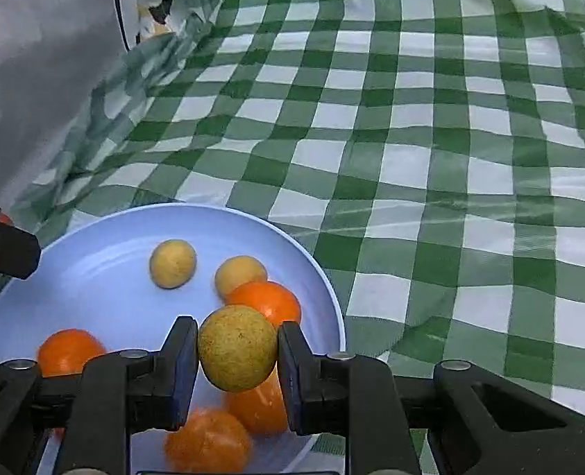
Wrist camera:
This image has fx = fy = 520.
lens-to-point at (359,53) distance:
0.458 m
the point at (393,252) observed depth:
0.306 m
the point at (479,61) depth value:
0.427 m
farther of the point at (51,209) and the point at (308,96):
the point at (308,96)
